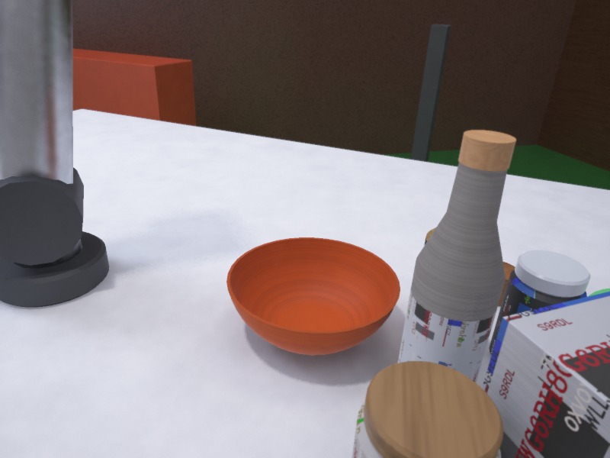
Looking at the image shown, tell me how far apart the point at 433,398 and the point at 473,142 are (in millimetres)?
146

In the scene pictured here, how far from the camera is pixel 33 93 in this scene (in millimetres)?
410

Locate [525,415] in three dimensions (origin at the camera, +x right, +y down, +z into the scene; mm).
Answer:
(111, 94, 227)

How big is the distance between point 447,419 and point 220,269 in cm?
38.5

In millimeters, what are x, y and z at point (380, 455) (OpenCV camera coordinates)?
(36, 107, 214)

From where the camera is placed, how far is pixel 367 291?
18.90 inches

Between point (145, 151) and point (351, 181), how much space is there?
0.451 m

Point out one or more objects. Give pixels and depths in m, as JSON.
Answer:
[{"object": "bottle", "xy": [461, 263], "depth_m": 0.287}, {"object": "bowl", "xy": [313, 294], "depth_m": 0.505}]

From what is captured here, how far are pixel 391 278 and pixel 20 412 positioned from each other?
0.339m

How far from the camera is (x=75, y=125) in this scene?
113.4 centimetres

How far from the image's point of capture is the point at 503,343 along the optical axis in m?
0.236

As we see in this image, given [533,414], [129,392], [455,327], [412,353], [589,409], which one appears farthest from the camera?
[129,392]

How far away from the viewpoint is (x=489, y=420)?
21.6 centimetres

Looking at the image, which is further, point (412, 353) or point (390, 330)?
point (390, 330)

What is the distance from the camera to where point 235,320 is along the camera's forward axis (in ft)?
1.544

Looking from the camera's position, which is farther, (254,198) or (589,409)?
(254,198)

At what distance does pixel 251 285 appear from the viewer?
47.5 centimetres

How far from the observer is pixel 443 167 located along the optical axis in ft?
3.138
